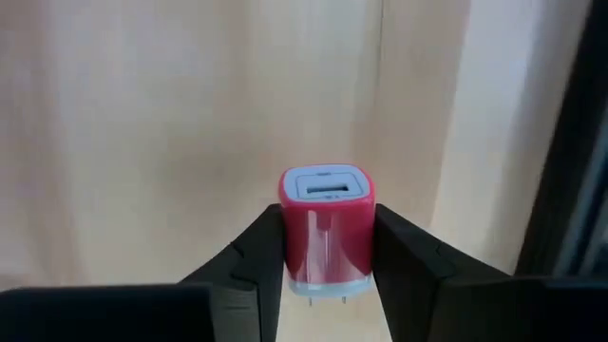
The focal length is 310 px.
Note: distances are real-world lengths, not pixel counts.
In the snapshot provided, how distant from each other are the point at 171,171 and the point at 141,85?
40 mm

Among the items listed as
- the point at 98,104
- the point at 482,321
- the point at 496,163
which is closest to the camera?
the point at 482,321

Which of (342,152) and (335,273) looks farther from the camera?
(342,152)

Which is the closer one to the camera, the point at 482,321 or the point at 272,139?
the point at 482,321

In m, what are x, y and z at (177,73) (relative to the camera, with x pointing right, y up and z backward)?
(-0.054, 0.041, -0.133)

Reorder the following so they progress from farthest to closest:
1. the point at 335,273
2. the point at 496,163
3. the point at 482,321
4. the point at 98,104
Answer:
the point at 496,163 > the point at 98,104 > the point at 335,273 > the point at 482,321

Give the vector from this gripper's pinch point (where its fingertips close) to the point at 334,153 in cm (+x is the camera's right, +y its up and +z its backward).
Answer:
(0.5, 2.6, -4.2)

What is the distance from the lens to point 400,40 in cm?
13.9

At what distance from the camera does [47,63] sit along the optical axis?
12.7cm

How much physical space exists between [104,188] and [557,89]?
225mm

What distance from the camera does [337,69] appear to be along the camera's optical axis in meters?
0.140

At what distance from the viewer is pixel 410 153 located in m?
0.155

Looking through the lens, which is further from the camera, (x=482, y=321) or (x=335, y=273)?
(x=335, y=273)

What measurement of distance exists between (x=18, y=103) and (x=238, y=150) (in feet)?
0.307

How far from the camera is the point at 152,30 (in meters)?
0.127

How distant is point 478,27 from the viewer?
5.54 inches

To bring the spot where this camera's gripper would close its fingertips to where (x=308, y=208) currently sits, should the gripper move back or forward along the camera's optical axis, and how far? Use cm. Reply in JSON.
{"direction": "back", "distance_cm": 2.1}

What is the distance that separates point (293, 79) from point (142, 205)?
0.307ft

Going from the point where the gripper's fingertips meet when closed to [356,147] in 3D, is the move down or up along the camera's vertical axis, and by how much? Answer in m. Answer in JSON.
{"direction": "up", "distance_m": 0.029}

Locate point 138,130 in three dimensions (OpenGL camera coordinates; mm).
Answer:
(-73, 17, -138)

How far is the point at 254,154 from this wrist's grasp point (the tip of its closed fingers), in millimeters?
56

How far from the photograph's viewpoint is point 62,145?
0.137m

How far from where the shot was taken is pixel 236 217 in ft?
0.510

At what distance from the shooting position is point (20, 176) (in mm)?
139

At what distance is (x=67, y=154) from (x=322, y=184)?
11.9 centimetres

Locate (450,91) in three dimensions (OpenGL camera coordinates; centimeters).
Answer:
(7.1, 3.7, -14.8)

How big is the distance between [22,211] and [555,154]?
0.265 m
